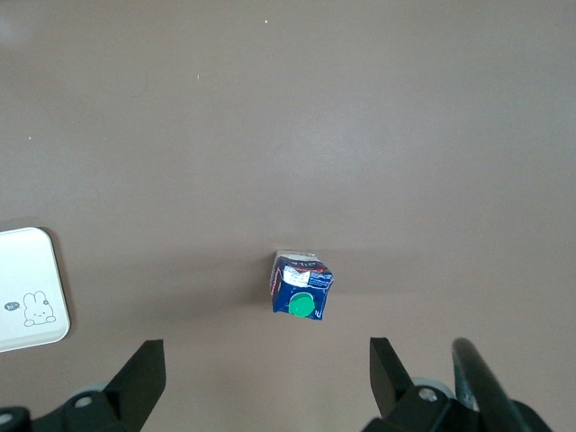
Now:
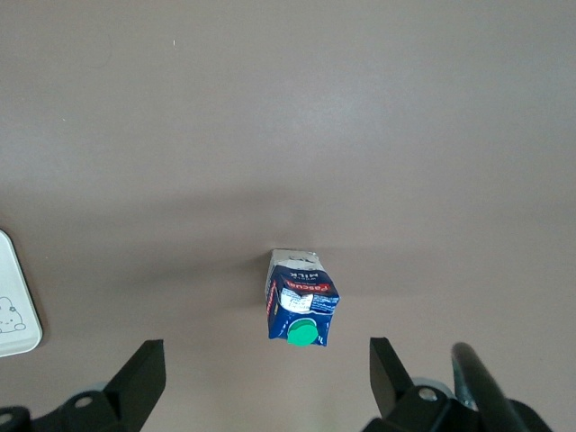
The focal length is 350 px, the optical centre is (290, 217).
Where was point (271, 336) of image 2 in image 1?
[275, 309]
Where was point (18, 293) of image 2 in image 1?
[52, 288]
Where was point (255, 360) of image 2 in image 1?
[259, 354]
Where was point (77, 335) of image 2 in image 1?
[101, 328]
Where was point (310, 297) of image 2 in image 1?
[308, 273]
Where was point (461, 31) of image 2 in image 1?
[433, 68]
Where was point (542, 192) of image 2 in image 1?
[512, 201]
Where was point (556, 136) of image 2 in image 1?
[520, 153]
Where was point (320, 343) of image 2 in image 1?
[317, 317]
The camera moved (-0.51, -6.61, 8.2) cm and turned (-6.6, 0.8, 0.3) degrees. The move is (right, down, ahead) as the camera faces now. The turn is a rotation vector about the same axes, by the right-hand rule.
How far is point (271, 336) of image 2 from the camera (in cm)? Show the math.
In image 1: (275, 309)
Lens distortion: small
Without the rotation = (275, 309) rotated by (6.6, -0.8, -0.3) degrees = (271, 267)
Disparity in y = 267 - 336 = -69 px
Pixels from centre = 267 - 217 = 50 px
Depth = (focal length * move down - pixels from centre * move ahead) / disparity = (350 * (-6.61) - 50 * 8.2) / (-69) = (-2313.5 - 410) / (-69) = -2723.5 / (-69) = 39.5 cm
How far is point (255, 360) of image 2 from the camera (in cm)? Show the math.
In image 1: (259, 354)
Lens distortion: small
Without the rotation = (259, 354) rotated by (6.6, -0.8, -0.3) degrees = (256, 310)
Disparity in y = 310 - 360 = -50 px
Pixels from centre = 310 - 217 = 93 px
Depth = (focal length * move down - pixels from centre * move ahead) / disparity = (350 * (-6.61) - 93 * 8.2) / (-50) = (-2313.5 - 762.6) / (-50) = -3076.1 / (-50) = 61.5 cm
